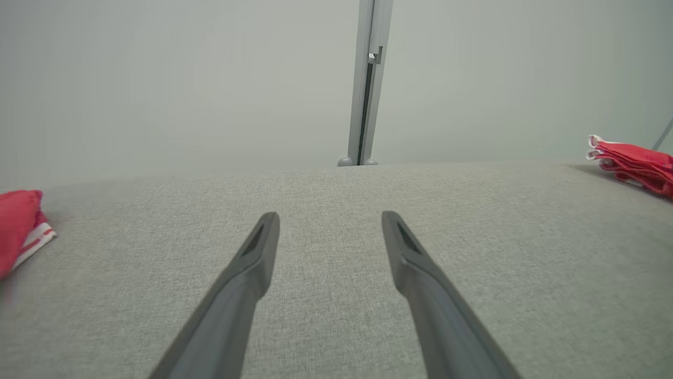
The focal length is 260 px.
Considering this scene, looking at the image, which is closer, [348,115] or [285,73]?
[285,73]

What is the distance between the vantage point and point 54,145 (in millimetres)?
539

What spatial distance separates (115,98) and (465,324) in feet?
2.358

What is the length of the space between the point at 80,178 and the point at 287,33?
0.598 meters

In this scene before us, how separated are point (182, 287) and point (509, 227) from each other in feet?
0.924

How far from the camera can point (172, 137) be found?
0.589m

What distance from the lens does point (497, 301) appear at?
0.558 feet

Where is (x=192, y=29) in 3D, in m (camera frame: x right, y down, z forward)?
(-0.281, -0.332, 0.484)

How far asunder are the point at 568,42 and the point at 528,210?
2.160 ft

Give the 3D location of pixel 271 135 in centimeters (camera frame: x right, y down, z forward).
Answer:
(-16.2, -15.9, 63.4)

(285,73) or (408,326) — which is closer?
(408,326)

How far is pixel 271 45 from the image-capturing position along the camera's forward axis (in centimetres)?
52.8

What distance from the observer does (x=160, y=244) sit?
0.207 m

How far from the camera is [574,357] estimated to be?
14.0 cm

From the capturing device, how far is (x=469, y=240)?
8.75 inches

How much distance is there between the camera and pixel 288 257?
7.79 inches

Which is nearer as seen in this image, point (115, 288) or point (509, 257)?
point (115, 288)

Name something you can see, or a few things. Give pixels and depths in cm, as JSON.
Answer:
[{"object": "grey post", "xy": [365, 79], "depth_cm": 60.7}]
